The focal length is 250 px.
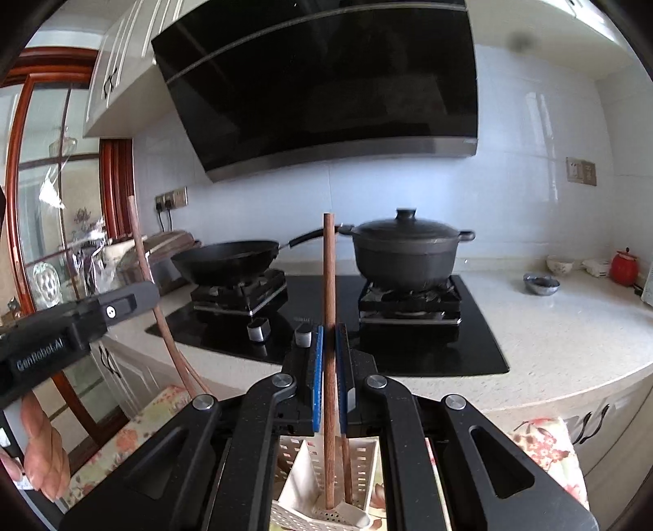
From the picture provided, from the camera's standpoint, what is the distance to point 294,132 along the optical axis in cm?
65.1

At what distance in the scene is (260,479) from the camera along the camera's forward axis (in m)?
0.043

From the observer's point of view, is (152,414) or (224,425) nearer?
(224,425)

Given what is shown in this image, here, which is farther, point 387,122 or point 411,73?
point 387,122

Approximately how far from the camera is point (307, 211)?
0.864 meters

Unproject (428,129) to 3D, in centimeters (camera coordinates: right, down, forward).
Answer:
(27.1, -38.1, 56.6)

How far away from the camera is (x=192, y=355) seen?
43.2 cm

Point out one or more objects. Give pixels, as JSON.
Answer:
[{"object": "floral cloth", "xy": [547, 453]}]

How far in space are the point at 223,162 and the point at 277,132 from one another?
0.775 ft

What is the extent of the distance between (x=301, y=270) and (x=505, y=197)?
760mm

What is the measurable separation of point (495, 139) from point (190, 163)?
1212 millimetres

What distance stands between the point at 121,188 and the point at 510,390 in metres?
1.790

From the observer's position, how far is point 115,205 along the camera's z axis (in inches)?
41.12

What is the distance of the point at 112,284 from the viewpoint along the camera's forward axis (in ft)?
2.303

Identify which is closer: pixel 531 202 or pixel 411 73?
pixel 411 73

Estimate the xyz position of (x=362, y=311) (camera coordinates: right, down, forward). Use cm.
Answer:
(7.0, 8.4, 50.3)

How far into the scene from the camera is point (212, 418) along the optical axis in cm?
6.0

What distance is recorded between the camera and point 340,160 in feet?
2.552
